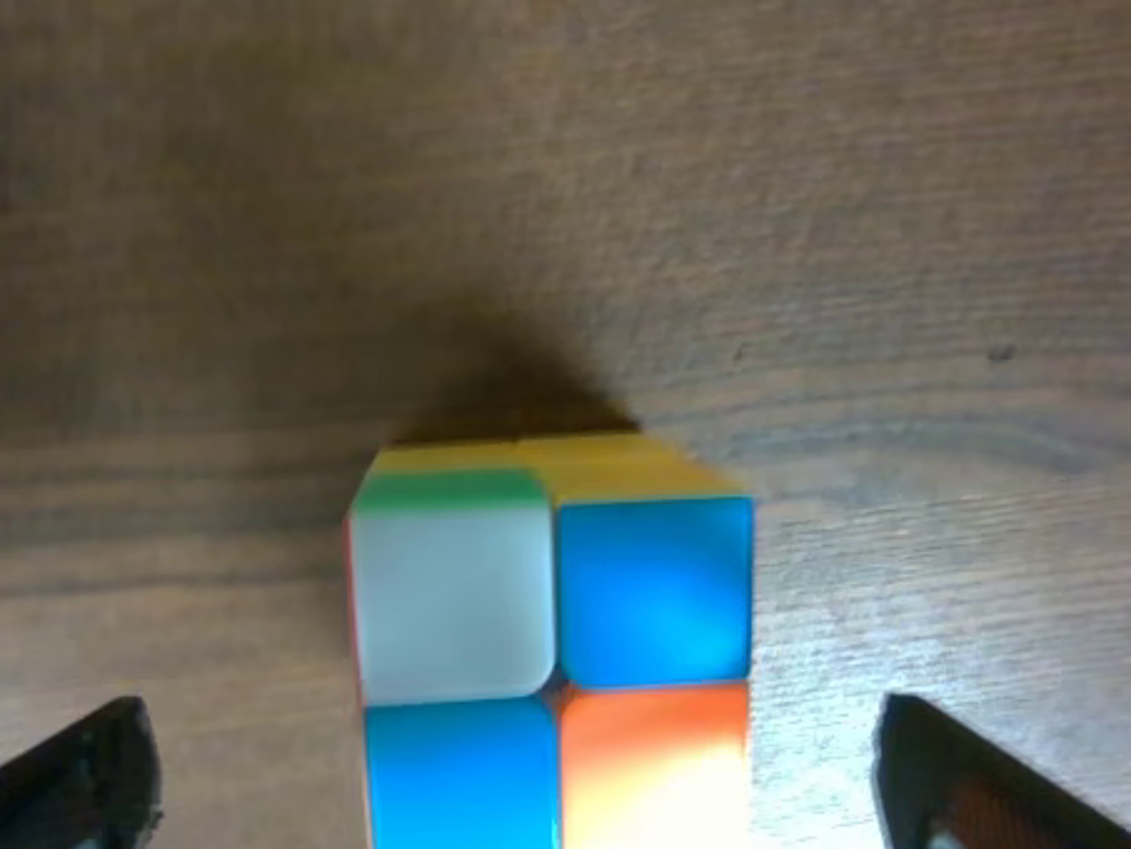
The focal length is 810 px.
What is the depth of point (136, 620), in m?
0.149
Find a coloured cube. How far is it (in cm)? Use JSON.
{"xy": [548, 553], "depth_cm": 9.9}
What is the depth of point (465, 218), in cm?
14.1
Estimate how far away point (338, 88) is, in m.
0.137
